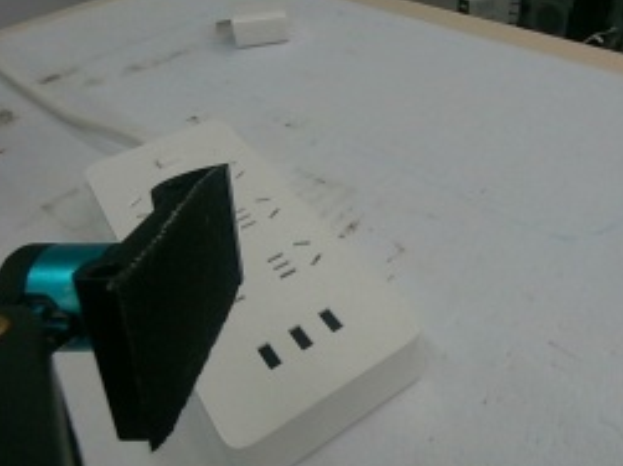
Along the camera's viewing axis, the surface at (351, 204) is thirty-two centimetres out.
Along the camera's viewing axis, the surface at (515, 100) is thirty-eight centimetres out.
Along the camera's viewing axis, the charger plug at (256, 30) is fifty centimetres out.
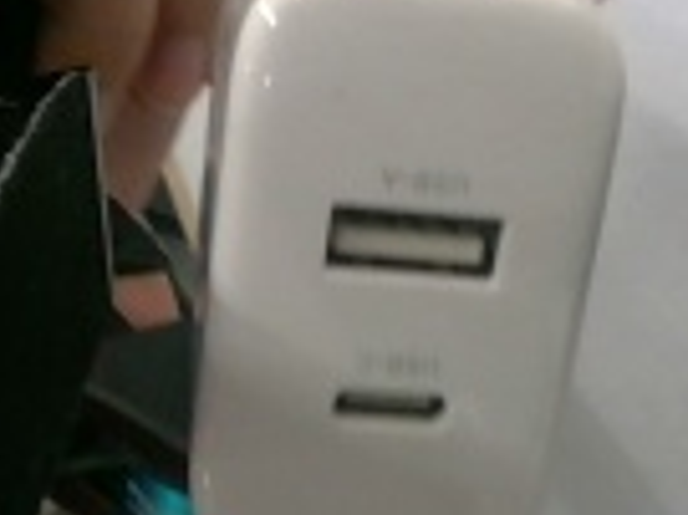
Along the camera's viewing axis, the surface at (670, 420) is twenty-one centimetres out.
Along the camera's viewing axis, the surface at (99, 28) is seventeen centimetres out.
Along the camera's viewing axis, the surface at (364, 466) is ten centimetres out.
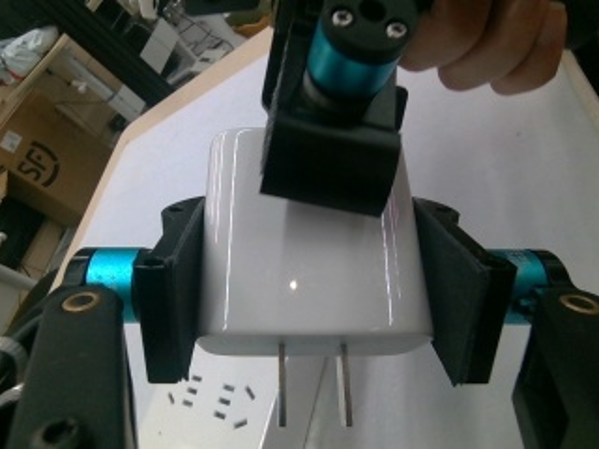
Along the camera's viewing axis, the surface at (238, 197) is ten centimetres out.
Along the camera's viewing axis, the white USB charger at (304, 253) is nine centimetres out.
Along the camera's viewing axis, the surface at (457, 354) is eight centimetres out.
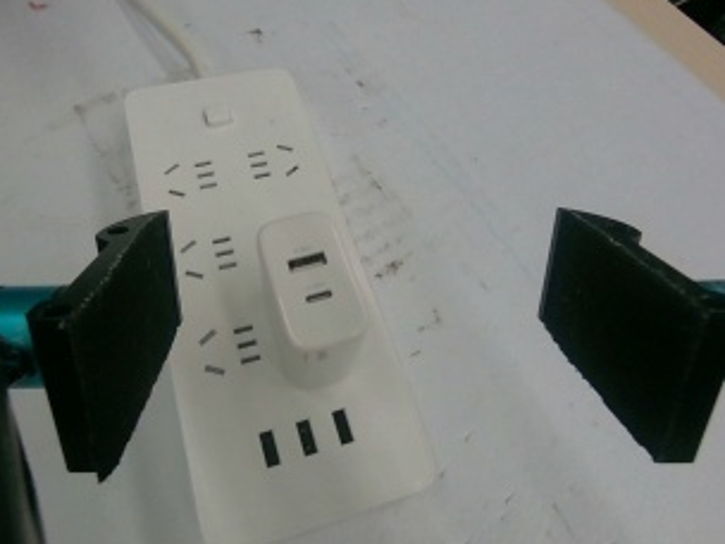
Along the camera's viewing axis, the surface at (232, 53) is thirty-one centimetres out.
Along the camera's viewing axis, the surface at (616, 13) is thirty-eight centimetres out.
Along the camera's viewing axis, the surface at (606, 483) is twenty-three centimetres out.
